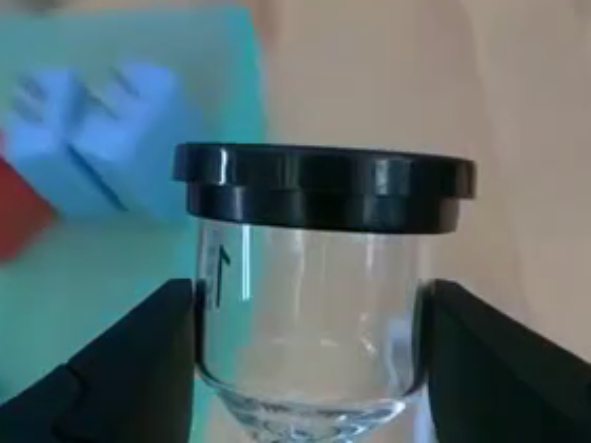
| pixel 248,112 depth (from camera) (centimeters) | 27 |
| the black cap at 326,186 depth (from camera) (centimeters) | 9 |
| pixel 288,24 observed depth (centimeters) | 35 |
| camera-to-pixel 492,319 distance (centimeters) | 9 |
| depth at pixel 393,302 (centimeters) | 9 |
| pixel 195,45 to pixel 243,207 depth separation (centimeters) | 19 |
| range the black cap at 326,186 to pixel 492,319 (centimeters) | 3 |
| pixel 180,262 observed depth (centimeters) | 29 |
